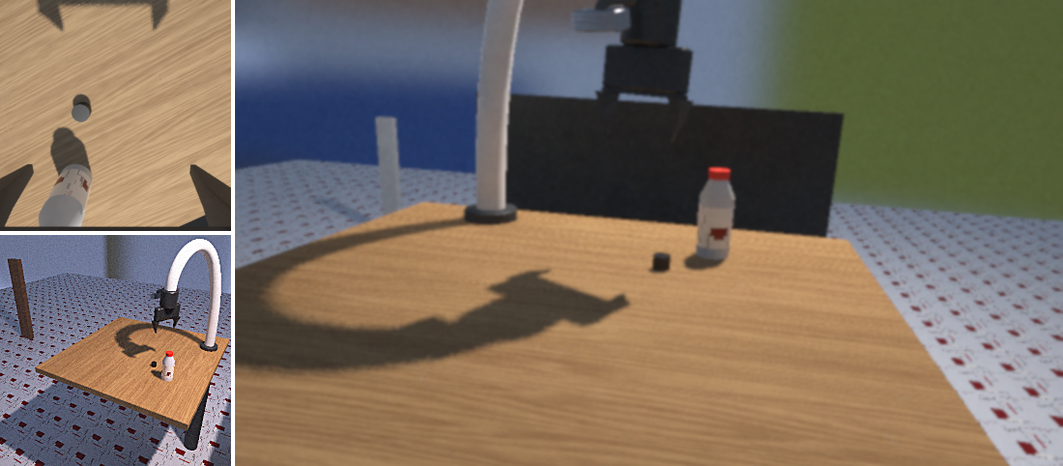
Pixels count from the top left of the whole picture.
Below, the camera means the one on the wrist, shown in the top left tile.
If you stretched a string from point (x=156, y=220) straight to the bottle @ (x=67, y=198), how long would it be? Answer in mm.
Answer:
Best guess: 179 millimeters.
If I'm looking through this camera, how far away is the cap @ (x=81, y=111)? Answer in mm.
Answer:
The depth is 287 millimeters.
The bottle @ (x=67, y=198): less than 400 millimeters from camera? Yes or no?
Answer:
yes
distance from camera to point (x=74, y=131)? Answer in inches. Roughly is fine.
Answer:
That's 12 inches.
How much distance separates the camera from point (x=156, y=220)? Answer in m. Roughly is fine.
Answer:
Close to 0.35 meters.
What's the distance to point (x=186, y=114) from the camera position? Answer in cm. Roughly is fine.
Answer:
Looks like 30 centimeters.
